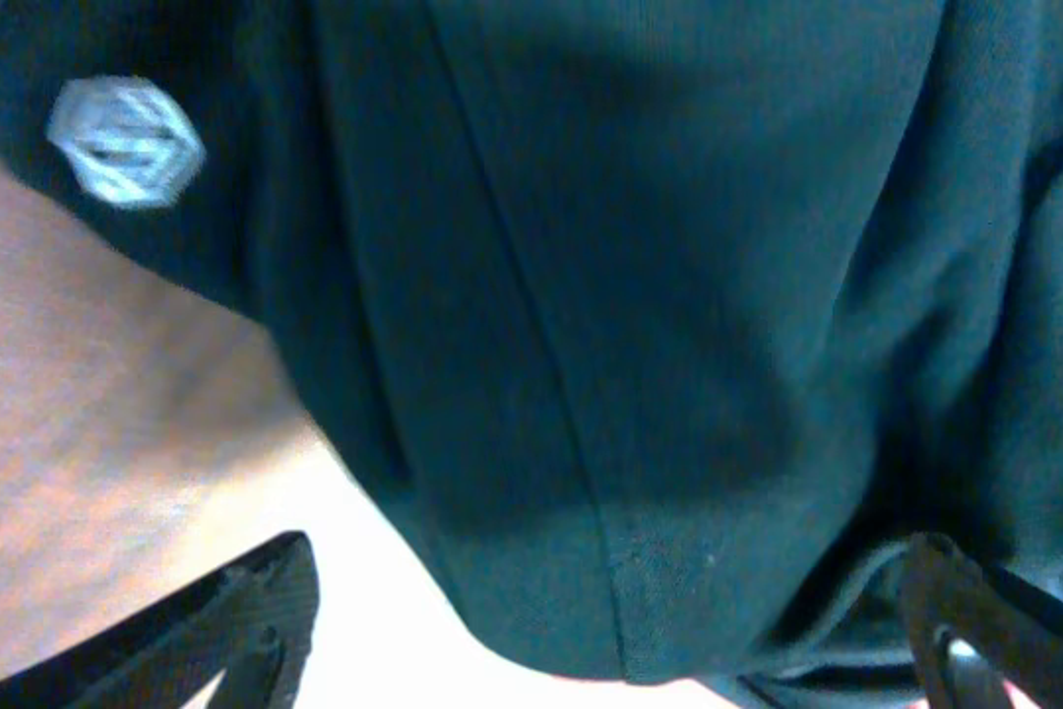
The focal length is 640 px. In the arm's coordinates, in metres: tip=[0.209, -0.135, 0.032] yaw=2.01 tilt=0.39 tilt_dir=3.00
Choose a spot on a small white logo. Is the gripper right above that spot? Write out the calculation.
Small white logo: pixel (123, 130)
Where the gripper would land: (584, 545)
Gap right in the picture ≈ -0.070 m
Gap up in the picture ≈ 0.068 m
Picture right, in the arm's axes = (cos(yaw), sin(yaw)) = (cos(2.01), sin(2.01)) = (-0.425, 0.905)
Picture up, in the arm's axes = (-sin(yaw), cos(yaw)) = (-0.905, -0.425)
Move = gap right × picture right + gap up × picture up = -0.070 × (-0.425, 0.905) + 0.068 × (-0.905, -0.425) = (-0.032, -0.092) m
New position = tip + move = (0.209, -0.135) + (-0.032, -0.092) = (0.177, -0.227) m
Length of the move = √((-0.032)² + (-0.092)²) = 0.097 m
Lined up (within 0.02 m)? 0.097 ≥ 0.02, so no
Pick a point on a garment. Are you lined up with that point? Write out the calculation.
Garment: pixel (735, 284)
Where the gripper would land: (584, 545)
Gap right in the picture ≈ 0.029 m
Gap up in the picture ≈ 0.045 m
Picture right, in the arm's axes = (cos(yaw), sin(yaw)) = (cos(2.01), sin(2.01)) = (-0.425, 0.905)
Picture up, in the arm's axes = (-sin(yaw), cos(yaw)) = (-0.905, -0.425)
Move = gap right × picture right + gap up × picture up = 0.029 × (-0.425, 0.905) + 0.045 × (-0.905, -0.425) = (-0.053, 0.007) m
New position = tip + move = (0.209, -0.135) + (-0.053, 0.007) = (0.156, -0.128) m
Length of the move = √((-0.053)² + 0.007²) = 0.053 m
Lined up (within 0.02 m)? 0.053 ≥ 0.02, so no
